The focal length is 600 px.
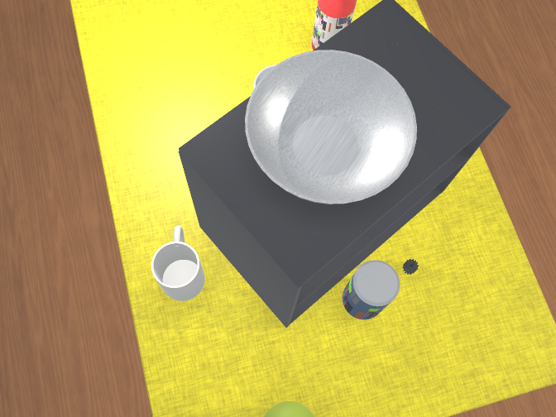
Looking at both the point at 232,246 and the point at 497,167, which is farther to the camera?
the point at 497,167

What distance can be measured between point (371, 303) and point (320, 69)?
1.075 ft

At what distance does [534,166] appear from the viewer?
6.007 ft

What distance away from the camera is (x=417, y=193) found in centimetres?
85.4

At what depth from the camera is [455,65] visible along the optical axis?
2.505 ft

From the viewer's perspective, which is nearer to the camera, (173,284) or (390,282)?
(390,282)

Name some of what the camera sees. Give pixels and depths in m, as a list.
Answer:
- mug (178, 268): 0.951 m
- can (371, 289): 0.829 m
- gear (410, 266): 0.967 m
- bowl (330, 127): 0.723 m

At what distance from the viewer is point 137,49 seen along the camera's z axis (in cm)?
109.2

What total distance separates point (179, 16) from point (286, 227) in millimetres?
613

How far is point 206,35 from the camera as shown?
1.11 meters

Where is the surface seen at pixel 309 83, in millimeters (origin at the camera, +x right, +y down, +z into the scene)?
(38, -150, 719)

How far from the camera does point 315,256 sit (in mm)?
671

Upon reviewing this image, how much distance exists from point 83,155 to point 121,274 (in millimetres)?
393

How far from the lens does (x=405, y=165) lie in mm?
648

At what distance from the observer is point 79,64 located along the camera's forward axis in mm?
1900

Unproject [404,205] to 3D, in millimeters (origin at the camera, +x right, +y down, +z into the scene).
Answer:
(179, -4, 847)

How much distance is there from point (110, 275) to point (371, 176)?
1164 mm
